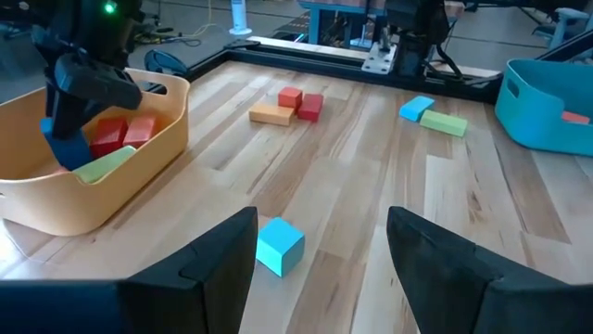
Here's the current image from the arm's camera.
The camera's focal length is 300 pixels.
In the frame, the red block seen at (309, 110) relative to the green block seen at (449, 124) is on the left.
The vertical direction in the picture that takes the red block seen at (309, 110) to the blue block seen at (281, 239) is down.
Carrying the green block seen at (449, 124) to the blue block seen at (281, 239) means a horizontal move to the left in the frame.
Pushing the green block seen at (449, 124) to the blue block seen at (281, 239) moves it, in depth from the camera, closer
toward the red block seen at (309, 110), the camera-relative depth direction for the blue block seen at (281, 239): farther
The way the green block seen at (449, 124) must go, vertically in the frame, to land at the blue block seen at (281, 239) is down.
